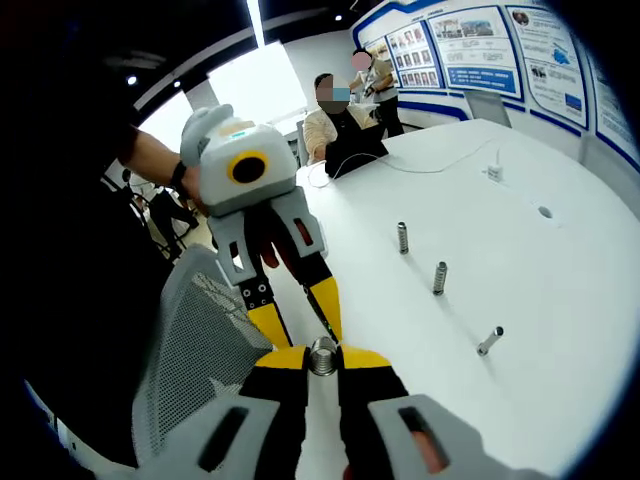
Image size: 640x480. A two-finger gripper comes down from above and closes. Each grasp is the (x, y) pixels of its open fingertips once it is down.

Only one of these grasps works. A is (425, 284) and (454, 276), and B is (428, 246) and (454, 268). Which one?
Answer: A

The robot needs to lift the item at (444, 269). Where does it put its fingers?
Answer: [[431, 295], [448, 266]]

